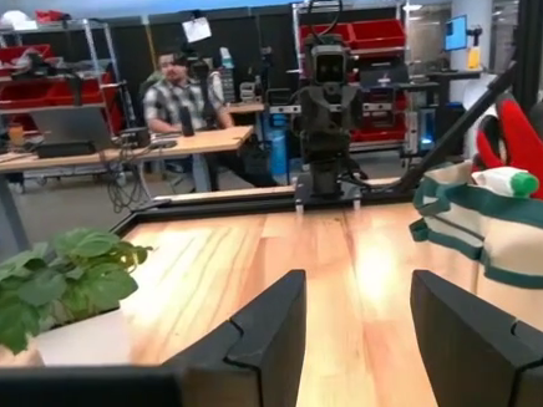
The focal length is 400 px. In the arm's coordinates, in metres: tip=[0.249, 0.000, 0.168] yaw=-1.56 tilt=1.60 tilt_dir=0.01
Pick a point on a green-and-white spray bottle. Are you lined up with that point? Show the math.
Green-and-white spray bottle: at (507, 181)
Where the gripper would land, going straight down: below the image
Error right in the image: about 0.123 m
Error up in the image: about 0.196 m
Image right, in the arm's axes = (cos(yaw), sin(yaw)) = (cos(-1.56), sin(-1.56)) = (0.011, -1.000)
Image up, in the arm's axes = (-sin(yaw), cos(yaw)) = (1.000, 0.011)
Move = error right * image right + error up * image up = 0.123 * (0.011, -1.000) + 0.196 * (1.000, 0.011) = (0.197, -0.121) m
New position = tip + move = (0.249, 0.000) + (0.197, -0.121) = (0.446, -0.121) m
Length of the move = sqrt(0.197^2 + (-0.121)^2) = 0.231 m
Lined up (within 0.02 m)? 0.231 >= 0.02, so no
